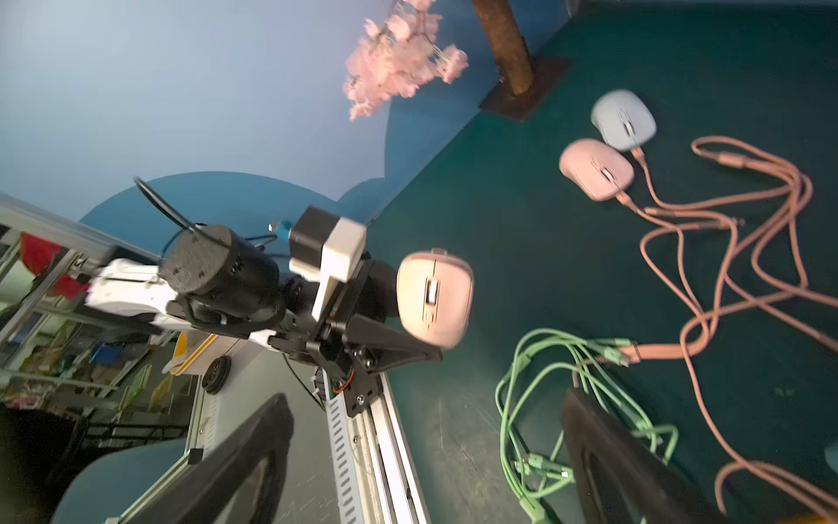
how far is the pink mouse seen at (435, 298) off the gripper centerline, left or right (centimeters)?
Answer:
1.0 centimeters to the right.
Estimate how far from the lens the pink mouse seen at (435, 298) is.
[A] 33.3 centimeters [B] 53.9 centimeters [C] 20.5 centimeters [D] 12.7 centimeters
Answer:
C
